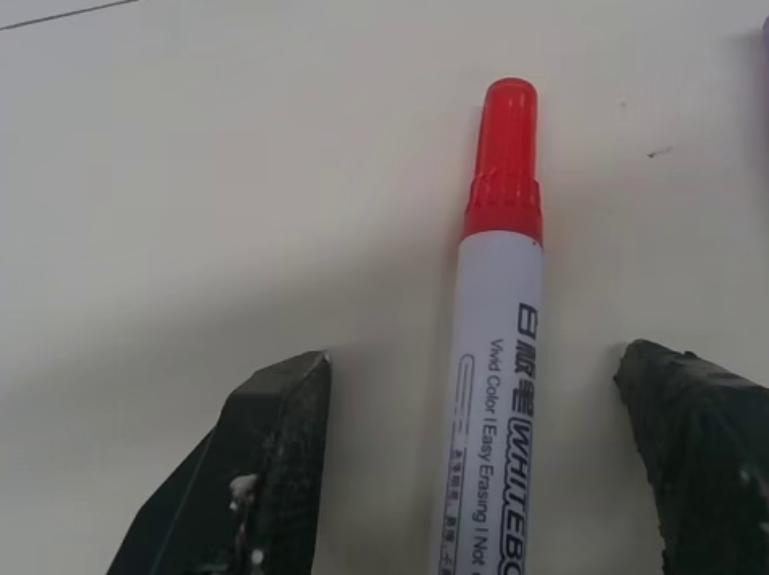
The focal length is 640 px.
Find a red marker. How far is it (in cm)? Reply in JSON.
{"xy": [484, 458], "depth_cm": 9.0}
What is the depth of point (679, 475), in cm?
8.6
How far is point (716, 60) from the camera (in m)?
0.133
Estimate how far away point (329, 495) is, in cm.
10.2
